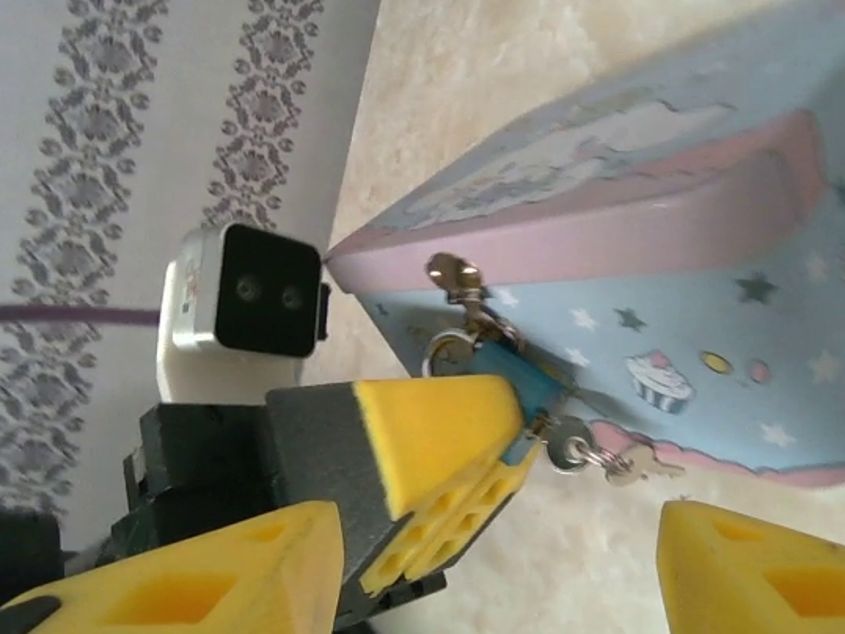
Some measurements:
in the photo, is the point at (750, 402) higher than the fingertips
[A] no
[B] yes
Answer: [B]
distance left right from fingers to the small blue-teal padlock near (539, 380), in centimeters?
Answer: 1.0 cm right
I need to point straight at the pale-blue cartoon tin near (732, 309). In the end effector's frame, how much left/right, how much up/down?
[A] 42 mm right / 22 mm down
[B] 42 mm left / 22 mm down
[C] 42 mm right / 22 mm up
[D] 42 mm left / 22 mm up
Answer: [C]
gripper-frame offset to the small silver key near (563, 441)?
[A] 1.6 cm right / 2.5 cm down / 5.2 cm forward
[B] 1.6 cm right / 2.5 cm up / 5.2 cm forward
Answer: [A]
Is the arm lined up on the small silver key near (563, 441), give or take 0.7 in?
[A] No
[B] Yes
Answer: [A]
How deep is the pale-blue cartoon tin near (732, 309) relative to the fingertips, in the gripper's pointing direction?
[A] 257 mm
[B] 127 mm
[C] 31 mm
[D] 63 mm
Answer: [C]
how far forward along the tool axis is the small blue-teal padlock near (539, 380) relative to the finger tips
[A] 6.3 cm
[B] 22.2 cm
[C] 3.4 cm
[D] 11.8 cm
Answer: [A]
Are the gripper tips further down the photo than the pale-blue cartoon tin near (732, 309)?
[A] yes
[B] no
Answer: [A]
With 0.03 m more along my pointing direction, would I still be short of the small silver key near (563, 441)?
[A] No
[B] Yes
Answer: [B]
